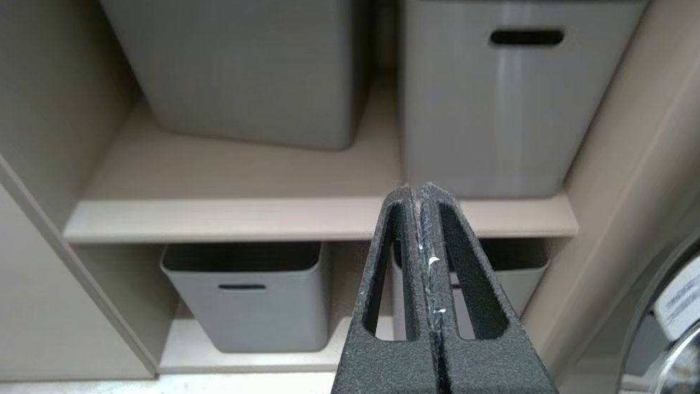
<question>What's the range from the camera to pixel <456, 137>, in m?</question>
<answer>Approximately 0.577 meters</answer>
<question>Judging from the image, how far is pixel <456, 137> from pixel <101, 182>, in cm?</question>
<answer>Approximately 53.0 centimeters</answer>
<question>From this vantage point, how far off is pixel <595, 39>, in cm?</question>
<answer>Approximately 47.1 centimeters</answer>
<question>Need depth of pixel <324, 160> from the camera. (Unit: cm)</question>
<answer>Approximately 74.2 centimeters</answer>
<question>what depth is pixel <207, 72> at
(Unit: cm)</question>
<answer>Approximately 67.4 centimeters</answer>
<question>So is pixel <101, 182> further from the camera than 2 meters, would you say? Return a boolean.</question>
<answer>False</answer>
